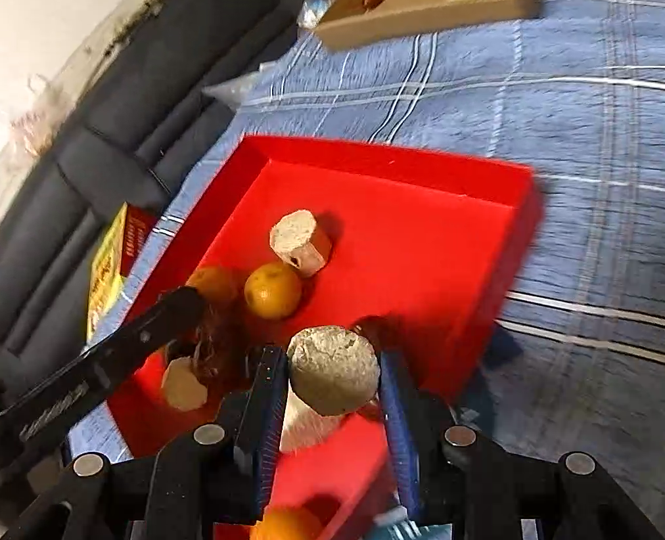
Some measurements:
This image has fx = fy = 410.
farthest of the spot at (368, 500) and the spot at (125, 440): the spot at (125, 440)
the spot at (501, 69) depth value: 9.1 in
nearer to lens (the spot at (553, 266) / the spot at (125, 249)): the spot at (553, 266)
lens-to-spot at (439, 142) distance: 9.3 in
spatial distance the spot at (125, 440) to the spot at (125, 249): 26.2 in
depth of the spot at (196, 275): 9.9 in
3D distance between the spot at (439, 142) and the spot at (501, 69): 2.9 in
